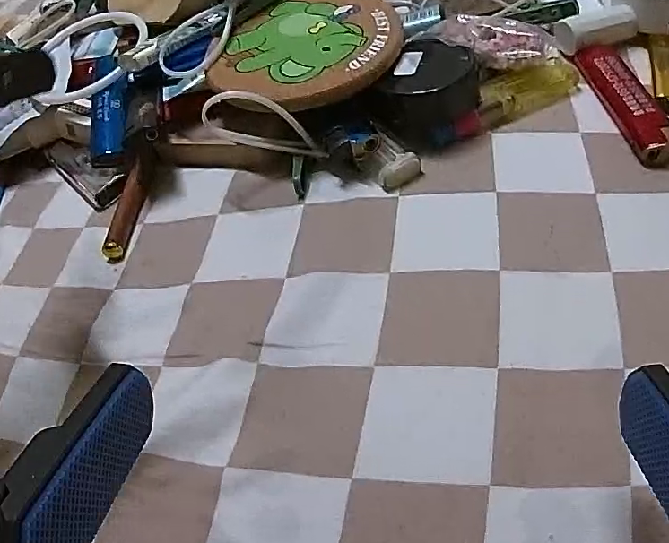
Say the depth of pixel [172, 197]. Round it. 26 cm
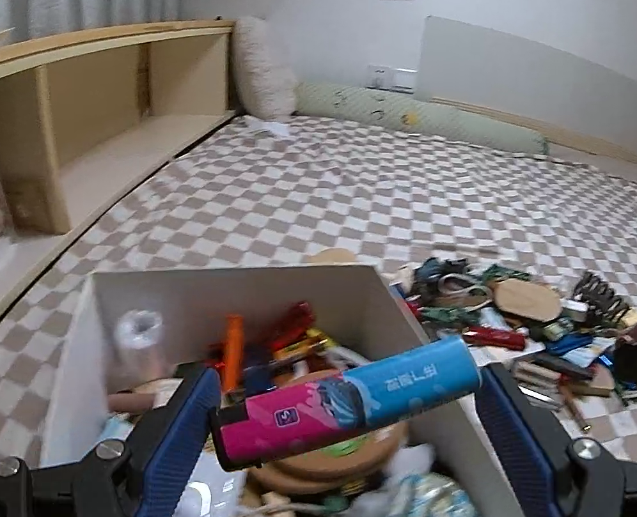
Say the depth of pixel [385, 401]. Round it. 10 cm
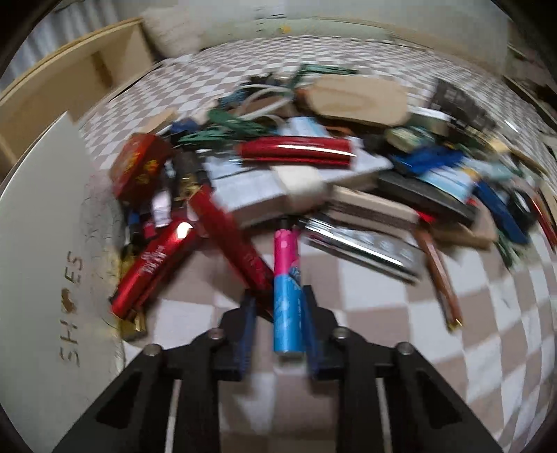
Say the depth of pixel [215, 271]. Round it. 13 cm
